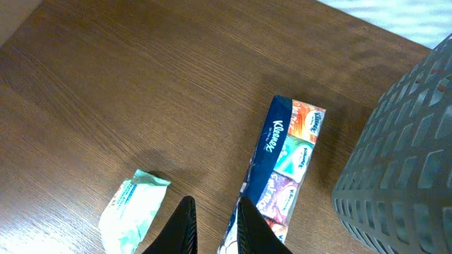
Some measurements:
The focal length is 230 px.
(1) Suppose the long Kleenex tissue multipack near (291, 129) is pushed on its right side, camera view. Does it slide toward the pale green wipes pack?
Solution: Yes
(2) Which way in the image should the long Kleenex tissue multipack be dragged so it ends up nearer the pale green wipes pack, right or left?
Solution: Left
